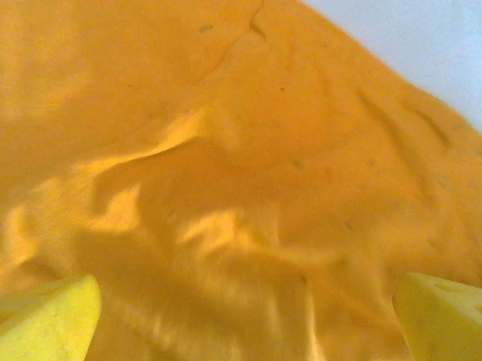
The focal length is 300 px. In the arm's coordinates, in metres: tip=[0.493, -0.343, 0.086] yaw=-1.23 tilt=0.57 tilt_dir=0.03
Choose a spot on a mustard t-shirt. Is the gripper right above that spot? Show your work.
Mustard t-shirt: at (241, 150)
Where the gripper would land: (226, 261)
Gap right in the picture ≈ 0.007 m
Gap up in the picture ≈ 0.054 m
Picture right, in the arm's axes = (cos(yaw), sin(yaw)) = (cos(-1.23), sin(-1.23)) = (0.334, -0.942)
Picture up, in the arm's axes = (-sin(yaw), cos(yaw)) = (0.942, 0.334)
Move = gap right * picture right + gap up * picture up = 0.007 * (0.334, -0.942) + 0.054 * (0.942, 0.334) = (0.053, 0.011) m
Goal = tip + move = (0.493, -0.343) + (0.053, 0.011) = (0.546, -0.332) m
Length of the move = sqrt(0.053^2 + 0.011^2) = 0.054 m
Lined up (within 0.02 m)? 0.054 >= 0.02, so no
